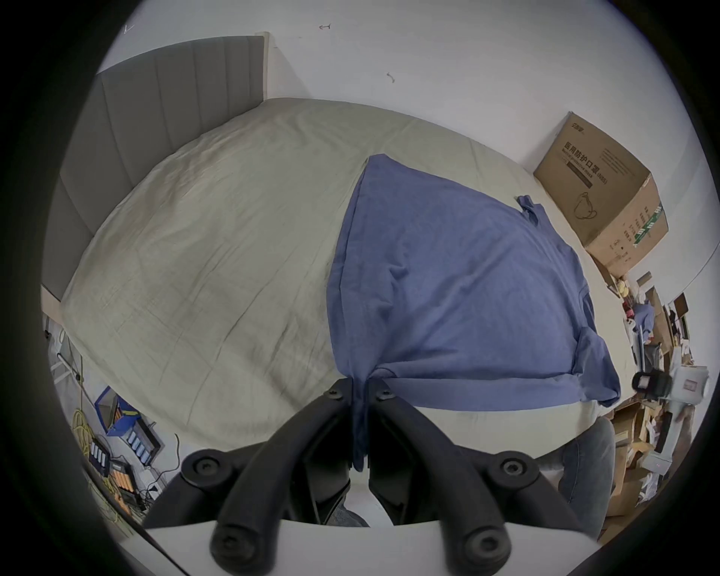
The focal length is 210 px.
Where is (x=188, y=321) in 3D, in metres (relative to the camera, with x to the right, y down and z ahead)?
(-0.192, 0.036, 0.185)

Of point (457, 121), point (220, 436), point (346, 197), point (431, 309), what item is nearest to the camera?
point (220, 436)

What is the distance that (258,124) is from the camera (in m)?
0.477

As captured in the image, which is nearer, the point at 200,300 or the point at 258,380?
the point at 258,380

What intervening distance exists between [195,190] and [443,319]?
0.463 meters

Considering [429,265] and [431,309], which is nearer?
[431,309]

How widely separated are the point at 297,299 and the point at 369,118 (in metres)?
0.735

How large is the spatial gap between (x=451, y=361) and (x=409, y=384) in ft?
0.190

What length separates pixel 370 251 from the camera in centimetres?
27.1

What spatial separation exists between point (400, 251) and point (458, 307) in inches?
4.19

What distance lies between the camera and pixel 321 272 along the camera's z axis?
24.7 cm

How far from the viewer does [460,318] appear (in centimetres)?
24.4

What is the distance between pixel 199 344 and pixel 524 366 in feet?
1.306

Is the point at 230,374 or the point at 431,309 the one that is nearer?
the point at 230,374

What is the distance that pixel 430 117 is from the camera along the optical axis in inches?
29.92

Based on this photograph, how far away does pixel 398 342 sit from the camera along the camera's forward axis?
0.702ft

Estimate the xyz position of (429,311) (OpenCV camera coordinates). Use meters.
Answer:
(0.081, 0.027, 0.240)

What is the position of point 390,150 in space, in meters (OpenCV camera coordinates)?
(0.075, -0.350, 0.461)

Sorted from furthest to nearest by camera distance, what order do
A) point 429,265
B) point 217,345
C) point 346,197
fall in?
point 346,197
point 429,265
point 217,345

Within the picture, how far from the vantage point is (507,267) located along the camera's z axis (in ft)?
1.039

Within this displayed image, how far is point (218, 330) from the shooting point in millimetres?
189

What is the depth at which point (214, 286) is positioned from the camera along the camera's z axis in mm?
212

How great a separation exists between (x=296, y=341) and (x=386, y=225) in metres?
0.207
